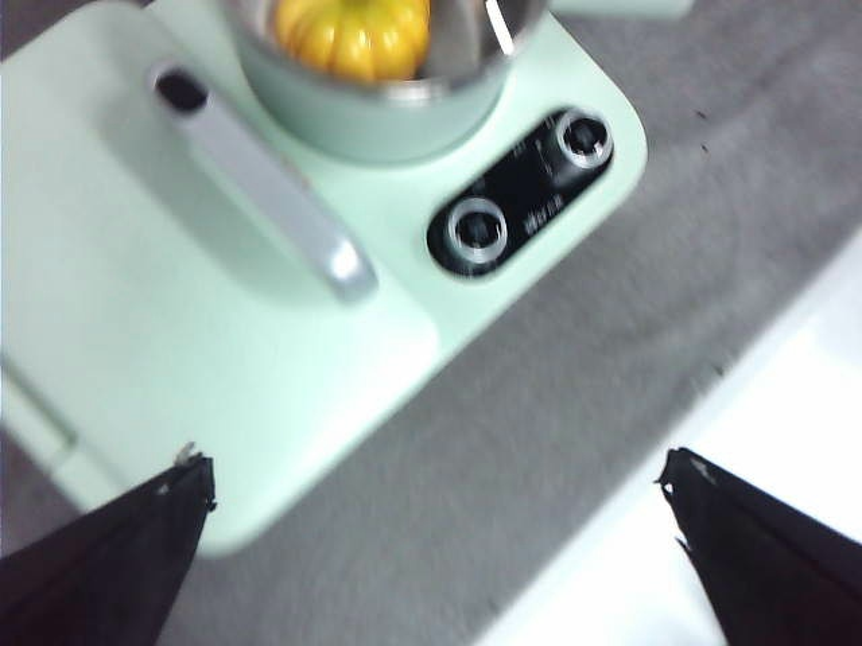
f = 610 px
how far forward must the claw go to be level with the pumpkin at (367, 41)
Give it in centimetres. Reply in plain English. Counting only the direction the gripper points, the pumpkin at (367, 41) is ahead of the jaw tips by 22.5 centimetres.
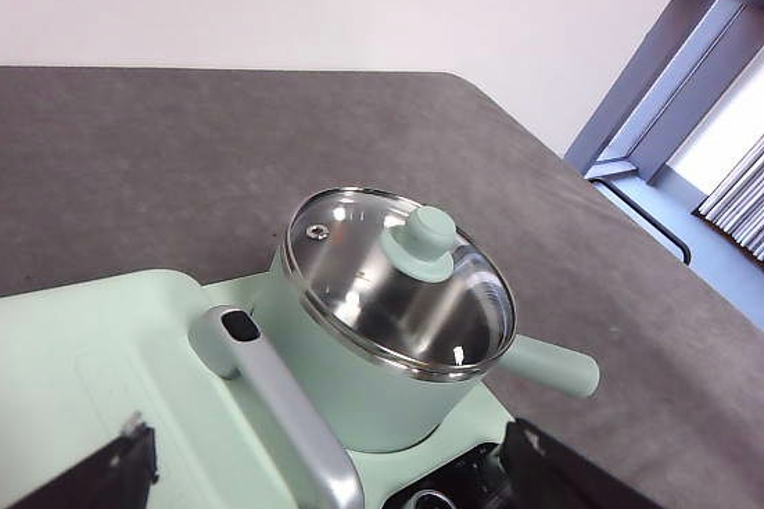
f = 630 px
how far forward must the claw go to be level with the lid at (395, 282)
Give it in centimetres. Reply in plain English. Counting only the direction the gripper points, the lid at (395, 282) is ahead of the jaw tips by 24.7 centimetres.
